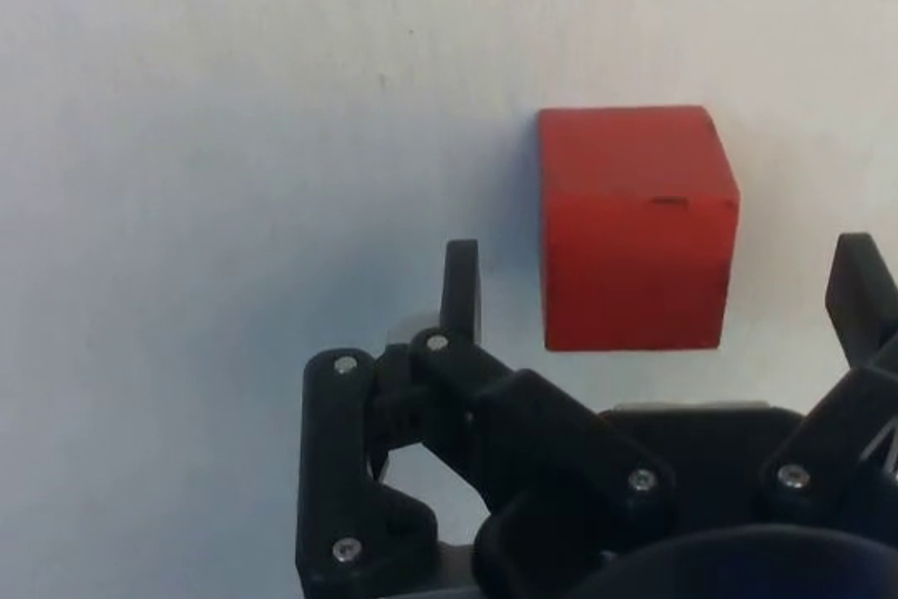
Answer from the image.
Question: How broad is the red cube? Tell me briefly.
Answer: Close to 1.9 in.

